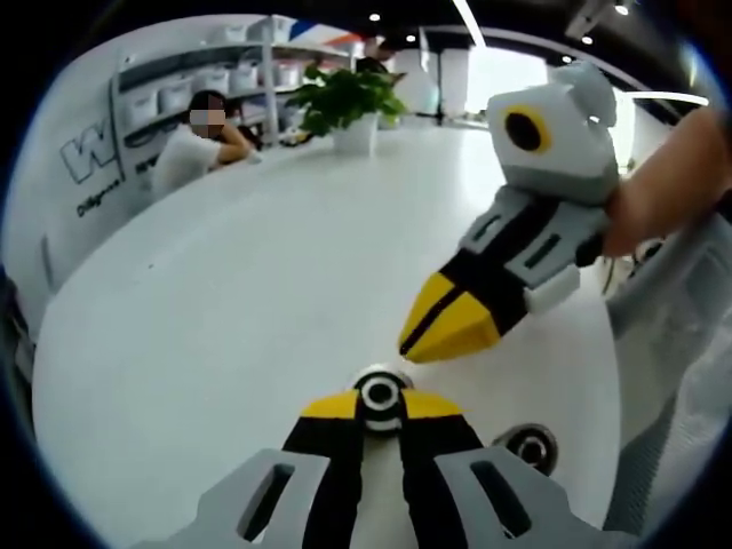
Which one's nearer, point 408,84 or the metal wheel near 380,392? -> The metal wheel near 380,392.
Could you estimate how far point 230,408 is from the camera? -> Around 13.1 centimetres.
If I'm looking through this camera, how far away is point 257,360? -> Around 16.2 centimetres.
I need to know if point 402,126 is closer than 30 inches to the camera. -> No.
